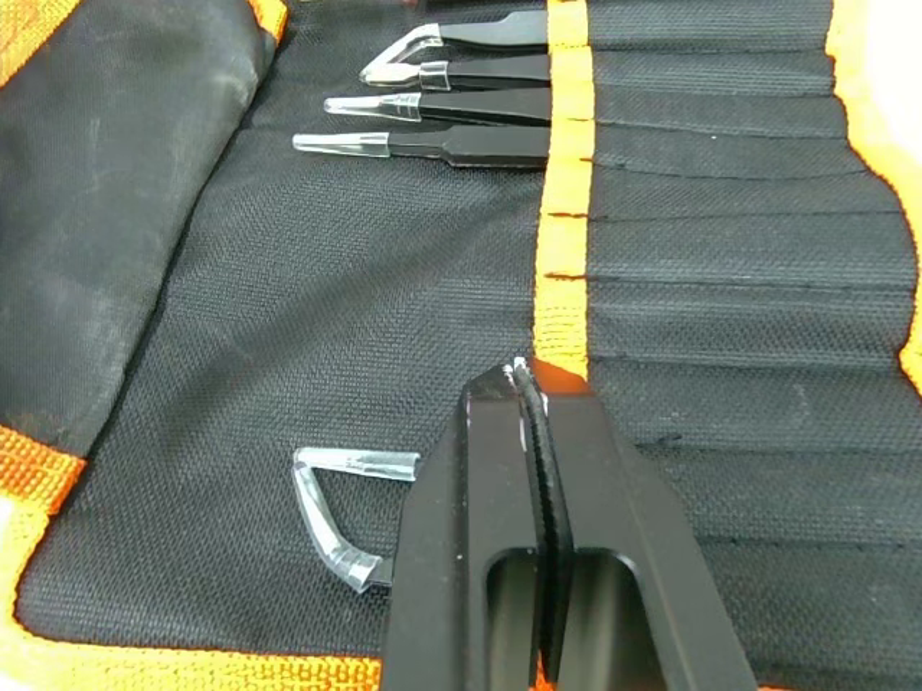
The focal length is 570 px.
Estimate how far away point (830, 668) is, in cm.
7.9
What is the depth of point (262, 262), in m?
0.126
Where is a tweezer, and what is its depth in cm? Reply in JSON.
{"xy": [463, 144], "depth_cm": 12.9}
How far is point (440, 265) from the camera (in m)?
0.120
